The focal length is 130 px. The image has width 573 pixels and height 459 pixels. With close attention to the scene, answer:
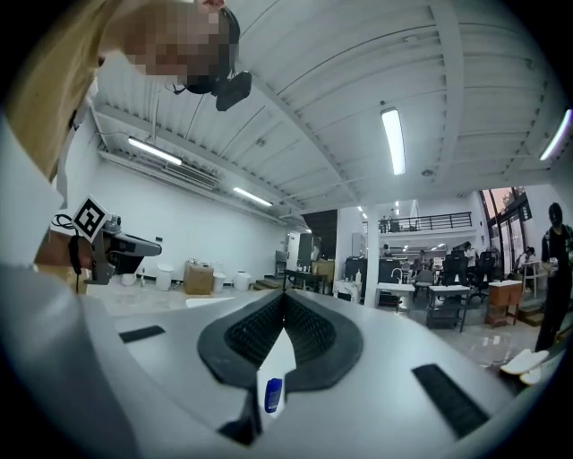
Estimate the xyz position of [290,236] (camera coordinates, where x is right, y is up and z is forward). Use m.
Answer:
(0.216, -0.455, 5.689)

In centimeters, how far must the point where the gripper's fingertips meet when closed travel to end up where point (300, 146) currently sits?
232.7

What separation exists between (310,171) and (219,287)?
3.57m

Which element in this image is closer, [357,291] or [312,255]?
[357,291]

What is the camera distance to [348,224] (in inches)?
155.08

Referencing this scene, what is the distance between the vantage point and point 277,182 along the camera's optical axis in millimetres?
3176

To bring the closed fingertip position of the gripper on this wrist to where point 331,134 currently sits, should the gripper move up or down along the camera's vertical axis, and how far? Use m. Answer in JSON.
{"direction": "up", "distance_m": 1.352}

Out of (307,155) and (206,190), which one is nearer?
(307,155)

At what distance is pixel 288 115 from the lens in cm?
134.3

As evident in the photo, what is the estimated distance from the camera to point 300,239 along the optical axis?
4.27 metres

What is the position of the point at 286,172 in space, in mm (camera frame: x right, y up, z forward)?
(14, 1110, 2743)

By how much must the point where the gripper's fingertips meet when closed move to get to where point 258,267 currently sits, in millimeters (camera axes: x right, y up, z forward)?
(-976, -1478, 4647)

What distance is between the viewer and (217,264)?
12.083ft

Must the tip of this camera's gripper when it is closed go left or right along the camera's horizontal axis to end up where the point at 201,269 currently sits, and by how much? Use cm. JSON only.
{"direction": "left", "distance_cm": 194.2}

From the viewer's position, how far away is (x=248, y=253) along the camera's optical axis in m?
4.54

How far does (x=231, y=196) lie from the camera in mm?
4109

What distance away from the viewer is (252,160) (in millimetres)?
2465

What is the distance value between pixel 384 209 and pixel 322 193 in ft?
16.83

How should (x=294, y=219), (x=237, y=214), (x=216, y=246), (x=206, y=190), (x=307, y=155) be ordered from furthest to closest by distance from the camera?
(x=294, y=219)
(x=237, y=214)
(x=216, y=246)
(x=206, y=190)
(x=307, y=155)

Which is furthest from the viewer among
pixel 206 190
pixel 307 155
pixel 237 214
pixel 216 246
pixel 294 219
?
pixel 294 219

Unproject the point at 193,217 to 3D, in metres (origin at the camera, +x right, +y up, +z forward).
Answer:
(-2.590, 0.227, 3.419)

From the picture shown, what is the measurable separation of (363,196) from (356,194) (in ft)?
0.61

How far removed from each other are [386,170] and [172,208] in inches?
198.22

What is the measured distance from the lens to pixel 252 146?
2112 millimetres

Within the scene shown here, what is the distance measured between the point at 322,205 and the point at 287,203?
3.273ft

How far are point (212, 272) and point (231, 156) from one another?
263.8 cm

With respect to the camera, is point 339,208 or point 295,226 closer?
point 339,208
